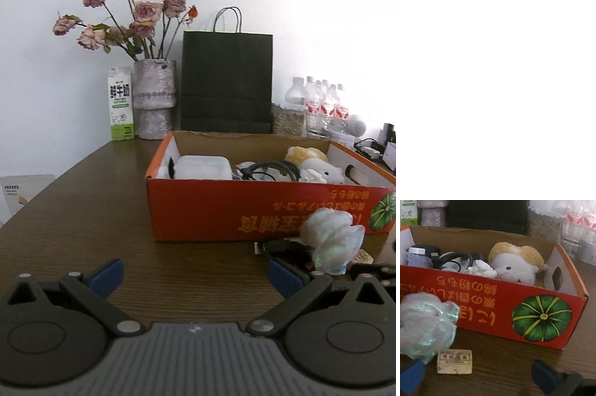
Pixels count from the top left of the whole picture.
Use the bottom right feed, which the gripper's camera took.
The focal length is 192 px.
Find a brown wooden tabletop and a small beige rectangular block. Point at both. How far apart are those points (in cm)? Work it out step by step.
Brown wooden tabletop: pixel (593, 362), depth ≈ 18.9 cm
Small beige rectangular block: pixel (455, 361), depth ≈ 16.4 cm
Gap in the image plane ≈ 15.5 cm
Depth gap = 18.9 − 16.4 = 2.5 cm
Straight-line distance = √(gap in the image plane² + depth gap²) = √(15.5² + 2.5²) = 15.7 cm
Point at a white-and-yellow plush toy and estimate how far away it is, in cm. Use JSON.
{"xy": [516, 264], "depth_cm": 26.9}
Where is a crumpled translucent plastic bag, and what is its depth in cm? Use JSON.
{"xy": [424, 328], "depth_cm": 15.1}
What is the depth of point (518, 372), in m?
0.175
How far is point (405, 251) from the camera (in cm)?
26.6
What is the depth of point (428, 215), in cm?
59.9
